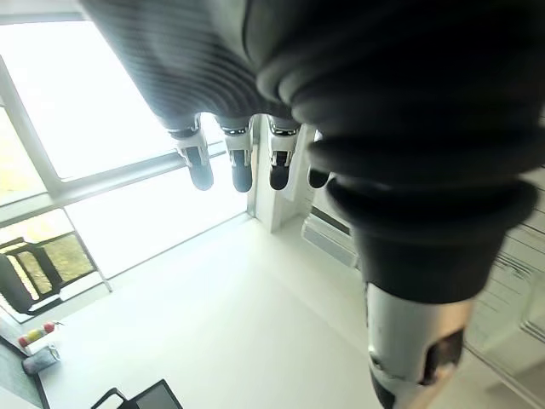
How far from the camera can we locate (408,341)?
0.225 ft

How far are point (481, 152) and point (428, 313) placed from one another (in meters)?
0.04

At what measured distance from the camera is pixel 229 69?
0.07 metres

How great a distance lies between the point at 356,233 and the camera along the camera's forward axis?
0.196 ft

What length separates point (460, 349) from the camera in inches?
2.65

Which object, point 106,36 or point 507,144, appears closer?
point 507,144

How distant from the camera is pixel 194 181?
18.1 centimetres

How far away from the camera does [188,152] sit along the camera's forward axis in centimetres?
14.9

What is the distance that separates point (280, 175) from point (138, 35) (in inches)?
5.34

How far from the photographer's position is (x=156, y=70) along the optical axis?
0.08 metres

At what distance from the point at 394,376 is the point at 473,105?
3.77 inches

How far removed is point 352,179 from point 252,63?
0.129 feet

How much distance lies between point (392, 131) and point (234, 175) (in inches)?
6.33

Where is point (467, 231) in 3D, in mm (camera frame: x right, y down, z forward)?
(35, 4, 48)

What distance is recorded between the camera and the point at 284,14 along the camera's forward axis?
49 millimetres

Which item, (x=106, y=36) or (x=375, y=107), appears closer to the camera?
(x=375, y=107)

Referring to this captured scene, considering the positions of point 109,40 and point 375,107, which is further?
point 109,40

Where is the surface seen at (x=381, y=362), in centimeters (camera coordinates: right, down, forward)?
(3.8, 5.7, 9.8)

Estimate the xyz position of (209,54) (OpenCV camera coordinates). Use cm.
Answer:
(-1.9, -4.2, 6.9)

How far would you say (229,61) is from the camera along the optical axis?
7.0 centimetres

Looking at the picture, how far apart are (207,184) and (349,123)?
0.15 m
